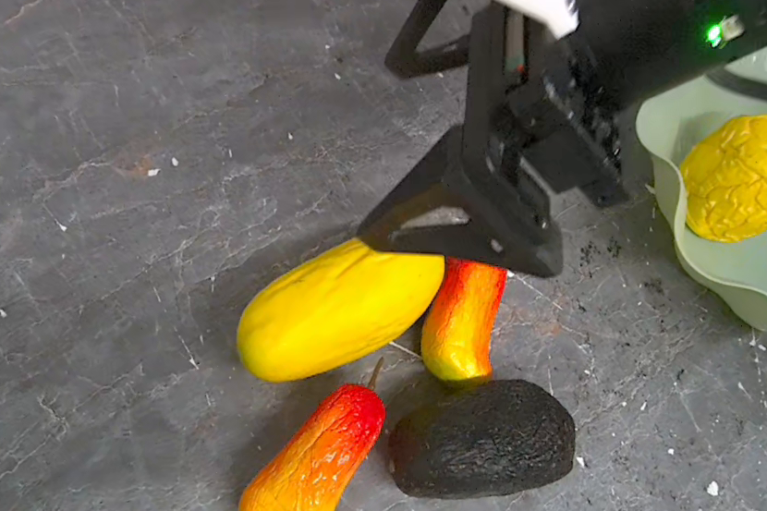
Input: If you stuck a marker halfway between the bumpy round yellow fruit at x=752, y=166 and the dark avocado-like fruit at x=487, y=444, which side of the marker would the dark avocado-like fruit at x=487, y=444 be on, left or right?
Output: Left.
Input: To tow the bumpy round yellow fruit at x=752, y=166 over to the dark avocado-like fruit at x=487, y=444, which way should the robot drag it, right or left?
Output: Left.
